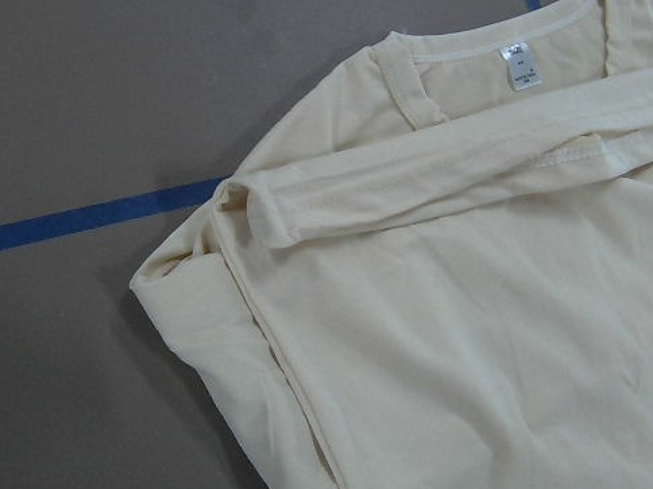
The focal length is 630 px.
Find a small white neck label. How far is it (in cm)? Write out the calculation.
Position in the image: (520, 55)
Opposite edges: (514, 45), (527, 86)
Size in the image = √((527 - 514)² + (86 - 45)²) = 43 px
Actual size ≈ 2.5 cm
Distance = focal length · actual size / size in the image = 630 · 2.5 / 43 = 36.6 cm
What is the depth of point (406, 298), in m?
0.287
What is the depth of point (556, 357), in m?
0.300
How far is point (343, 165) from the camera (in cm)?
29.3
